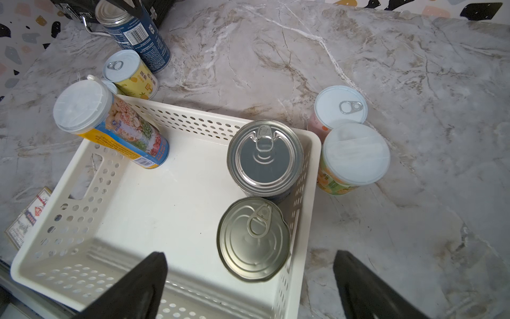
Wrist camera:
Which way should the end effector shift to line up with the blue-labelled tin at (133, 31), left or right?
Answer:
Left
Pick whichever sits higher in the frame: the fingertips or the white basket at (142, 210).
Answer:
The white basket at (142, 210)
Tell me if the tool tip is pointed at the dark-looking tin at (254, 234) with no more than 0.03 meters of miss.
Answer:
Nope
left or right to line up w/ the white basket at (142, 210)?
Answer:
Left
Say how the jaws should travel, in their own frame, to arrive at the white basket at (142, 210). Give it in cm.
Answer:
Left 18.8 centimeters / down 12.4 centimeters / forward 17.3 centimeters
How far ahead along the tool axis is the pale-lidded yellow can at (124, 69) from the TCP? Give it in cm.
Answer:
30.9 centimeters
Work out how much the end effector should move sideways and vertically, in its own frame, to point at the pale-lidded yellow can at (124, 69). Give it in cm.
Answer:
Left 24.2 centimeters / up 7.7 centimeters
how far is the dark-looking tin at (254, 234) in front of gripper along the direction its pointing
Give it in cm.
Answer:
6.5 centimeters
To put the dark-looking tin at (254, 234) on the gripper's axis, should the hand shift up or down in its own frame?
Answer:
Down
